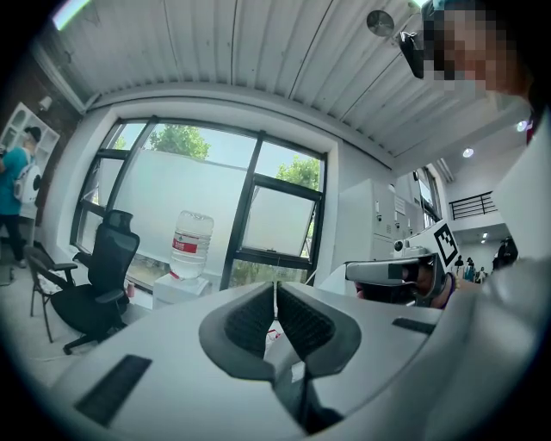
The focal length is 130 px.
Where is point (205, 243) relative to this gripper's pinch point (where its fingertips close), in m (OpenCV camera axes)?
(-0.492, 0.110, 0.701)

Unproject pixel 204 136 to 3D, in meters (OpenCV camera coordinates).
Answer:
(-0.993, -1.139, 1.480)

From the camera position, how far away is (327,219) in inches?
57.83

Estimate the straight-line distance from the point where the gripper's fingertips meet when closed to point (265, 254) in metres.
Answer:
1.361

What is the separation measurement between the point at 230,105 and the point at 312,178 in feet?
4.733

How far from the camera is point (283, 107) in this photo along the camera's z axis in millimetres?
1288

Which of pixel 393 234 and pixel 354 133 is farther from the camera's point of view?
pixel 354 133

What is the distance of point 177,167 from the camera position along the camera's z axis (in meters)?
1.346

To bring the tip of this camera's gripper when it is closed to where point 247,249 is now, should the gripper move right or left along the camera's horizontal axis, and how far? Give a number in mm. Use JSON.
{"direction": "left", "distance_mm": 331}

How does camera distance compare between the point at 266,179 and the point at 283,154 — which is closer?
the point at 266,179

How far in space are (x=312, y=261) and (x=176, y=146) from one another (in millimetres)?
2316

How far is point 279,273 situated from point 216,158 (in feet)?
5.401

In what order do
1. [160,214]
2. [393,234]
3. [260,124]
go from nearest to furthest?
[393,234], [160,214], [260,124]

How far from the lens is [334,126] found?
144.1 cm

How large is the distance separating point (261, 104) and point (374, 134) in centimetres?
172.0

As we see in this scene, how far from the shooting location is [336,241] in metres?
1.252

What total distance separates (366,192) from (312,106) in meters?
1.386

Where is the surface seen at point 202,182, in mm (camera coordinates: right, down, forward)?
(-882, -443, 1401)

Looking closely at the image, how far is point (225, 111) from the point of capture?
1303 mm

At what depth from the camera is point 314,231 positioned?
5.044 feet

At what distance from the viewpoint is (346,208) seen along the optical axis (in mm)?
1196

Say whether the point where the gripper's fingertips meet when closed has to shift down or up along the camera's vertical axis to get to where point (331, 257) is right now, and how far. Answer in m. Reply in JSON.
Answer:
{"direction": "down", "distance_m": 0.343}

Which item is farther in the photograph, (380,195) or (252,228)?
(252,228)

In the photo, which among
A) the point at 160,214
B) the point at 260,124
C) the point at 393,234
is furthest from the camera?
the point at 260,124

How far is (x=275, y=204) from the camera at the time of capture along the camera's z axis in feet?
5.260

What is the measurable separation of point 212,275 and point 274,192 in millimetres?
1223

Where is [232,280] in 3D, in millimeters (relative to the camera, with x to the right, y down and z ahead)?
(-494, 677, 1320)
